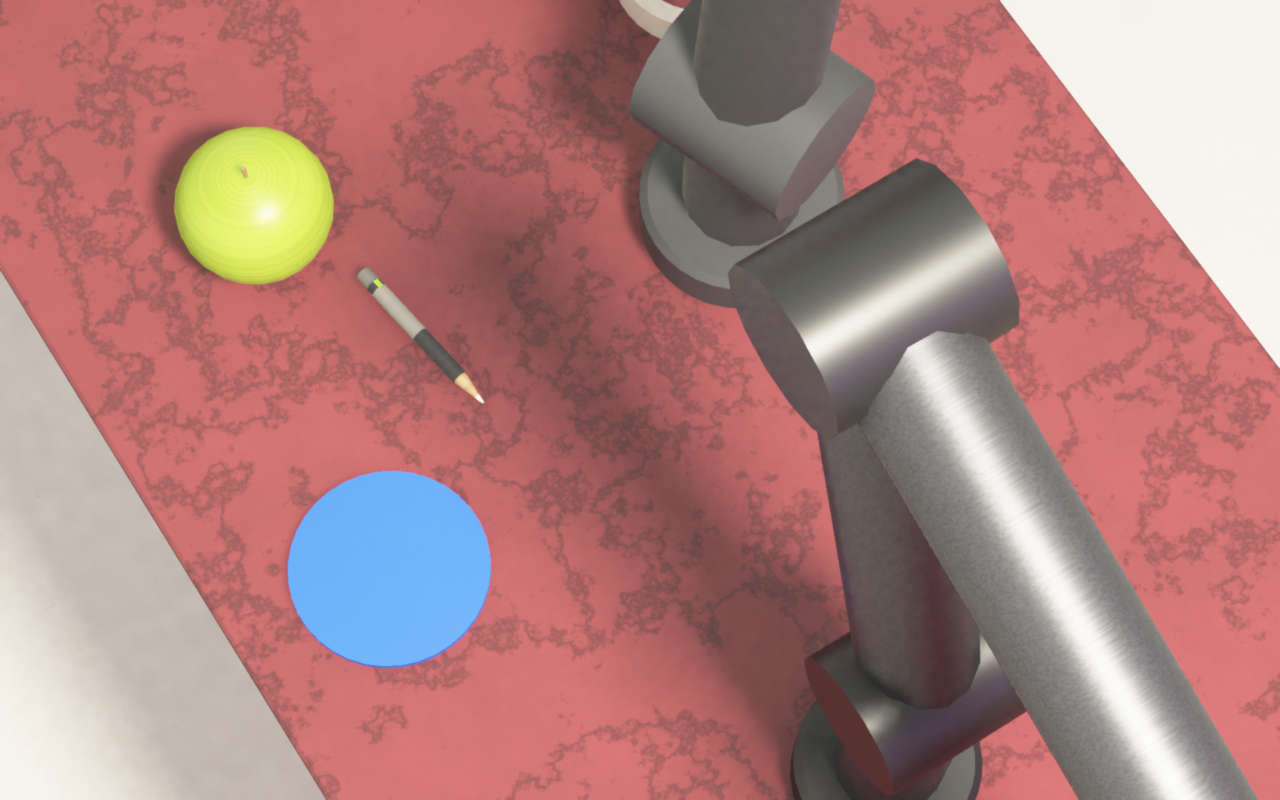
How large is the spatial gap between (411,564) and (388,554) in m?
0.01

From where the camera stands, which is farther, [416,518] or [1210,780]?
[416,518]

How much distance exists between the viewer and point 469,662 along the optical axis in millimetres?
1469

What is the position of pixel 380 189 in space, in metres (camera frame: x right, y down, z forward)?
(-0.139, -0.113, 1.555)

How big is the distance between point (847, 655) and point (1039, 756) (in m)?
0.25

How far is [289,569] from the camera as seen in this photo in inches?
58.29

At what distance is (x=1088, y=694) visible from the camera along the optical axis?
99.0 centimetres

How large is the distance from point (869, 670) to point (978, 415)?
0.25m

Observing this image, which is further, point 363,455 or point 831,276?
point 363,455

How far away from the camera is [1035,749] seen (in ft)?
4.78

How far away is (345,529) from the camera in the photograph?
1.49 meters

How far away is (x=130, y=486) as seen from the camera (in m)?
2.17

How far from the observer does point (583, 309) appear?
1534mm

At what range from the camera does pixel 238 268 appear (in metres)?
1.49

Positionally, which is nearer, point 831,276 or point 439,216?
point 831,276

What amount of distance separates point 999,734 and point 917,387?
501mm

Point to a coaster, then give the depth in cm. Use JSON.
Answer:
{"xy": [389, 569], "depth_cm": 148.1}

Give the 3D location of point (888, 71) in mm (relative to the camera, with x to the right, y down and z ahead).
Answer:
(135, -179, 1581)
